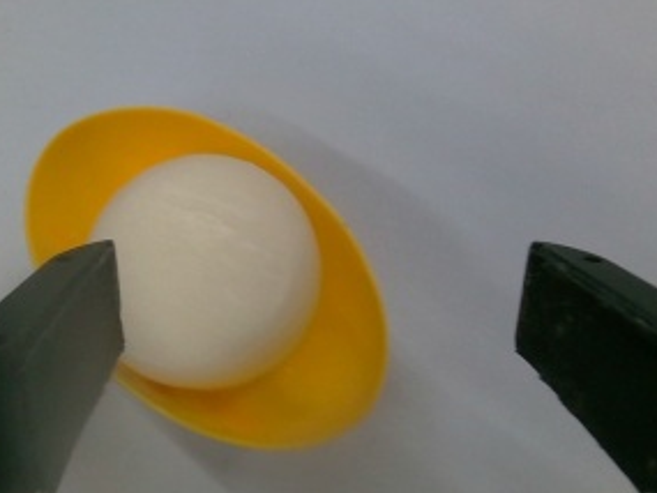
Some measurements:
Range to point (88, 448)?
17.6 centimetres

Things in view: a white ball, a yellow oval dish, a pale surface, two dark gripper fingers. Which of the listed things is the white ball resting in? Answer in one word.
Dish

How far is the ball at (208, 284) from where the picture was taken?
14.3 centimetres

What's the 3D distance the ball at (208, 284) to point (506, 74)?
15.8 centimetres

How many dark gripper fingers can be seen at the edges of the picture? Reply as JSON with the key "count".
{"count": 2}

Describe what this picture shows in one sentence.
A round white object sits in a yellow oval dish on a pale surface, with a dark gripper finger on each side of the view.

